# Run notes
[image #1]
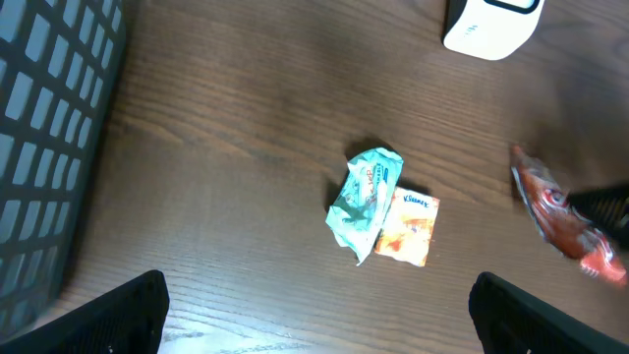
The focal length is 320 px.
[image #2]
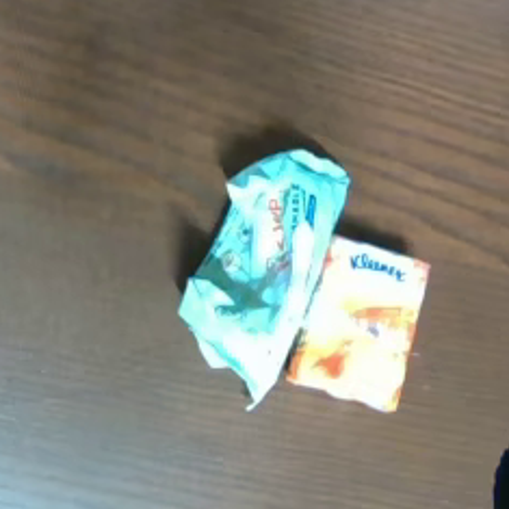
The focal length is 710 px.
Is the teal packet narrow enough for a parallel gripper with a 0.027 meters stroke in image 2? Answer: no
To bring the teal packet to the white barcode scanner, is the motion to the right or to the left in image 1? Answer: right
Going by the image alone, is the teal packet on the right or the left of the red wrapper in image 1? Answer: left
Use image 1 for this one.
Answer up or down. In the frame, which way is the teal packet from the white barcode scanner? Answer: down
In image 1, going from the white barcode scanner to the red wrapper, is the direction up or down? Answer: down
